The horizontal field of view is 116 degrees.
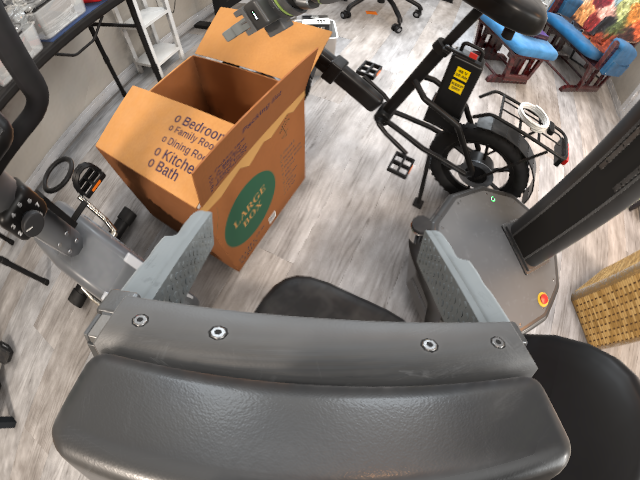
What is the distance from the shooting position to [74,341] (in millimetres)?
950

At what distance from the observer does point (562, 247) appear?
2.283 feet

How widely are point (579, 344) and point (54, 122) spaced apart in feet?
6.754

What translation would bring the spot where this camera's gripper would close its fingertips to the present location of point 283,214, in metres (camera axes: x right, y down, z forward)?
(-0.137, -0.095, 1.029)

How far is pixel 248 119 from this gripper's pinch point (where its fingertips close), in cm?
51.8

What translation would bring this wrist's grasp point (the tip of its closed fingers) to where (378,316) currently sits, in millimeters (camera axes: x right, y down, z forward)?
(108, 142, 400)

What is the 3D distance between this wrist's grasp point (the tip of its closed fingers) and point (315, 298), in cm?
42.1

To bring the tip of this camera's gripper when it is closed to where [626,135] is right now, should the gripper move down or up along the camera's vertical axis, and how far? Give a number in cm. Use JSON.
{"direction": "up", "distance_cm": 21.2}

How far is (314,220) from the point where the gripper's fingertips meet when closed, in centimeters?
102.6

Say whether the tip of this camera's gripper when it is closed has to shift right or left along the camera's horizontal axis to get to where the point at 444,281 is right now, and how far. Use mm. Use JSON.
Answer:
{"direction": "right", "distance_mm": 56}

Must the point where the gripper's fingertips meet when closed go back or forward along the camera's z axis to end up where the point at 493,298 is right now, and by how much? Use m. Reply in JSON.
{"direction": "back", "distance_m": 0.053}

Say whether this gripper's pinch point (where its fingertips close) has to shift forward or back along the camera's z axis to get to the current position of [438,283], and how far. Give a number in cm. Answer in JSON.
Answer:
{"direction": "back", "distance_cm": 2.7}

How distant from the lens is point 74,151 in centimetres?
131.2

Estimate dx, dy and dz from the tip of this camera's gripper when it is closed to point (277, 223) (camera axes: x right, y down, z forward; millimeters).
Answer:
(-158, -60, 1013)

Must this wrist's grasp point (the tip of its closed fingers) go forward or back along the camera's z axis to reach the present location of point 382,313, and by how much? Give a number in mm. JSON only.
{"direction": "forward", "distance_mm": 405}

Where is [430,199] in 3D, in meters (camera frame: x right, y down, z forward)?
(0.455, -0.167, 1.245)

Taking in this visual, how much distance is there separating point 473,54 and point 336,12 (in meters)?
1.638

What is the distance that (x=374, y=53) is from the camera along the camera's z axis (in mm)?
1639

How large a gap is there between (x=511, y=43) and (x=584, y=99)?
110.5 centimetres

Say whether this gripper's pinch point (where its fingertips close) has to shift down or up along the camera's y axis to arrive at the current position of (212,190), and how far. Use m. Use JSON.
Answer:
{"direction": "up", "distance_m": 0.108}
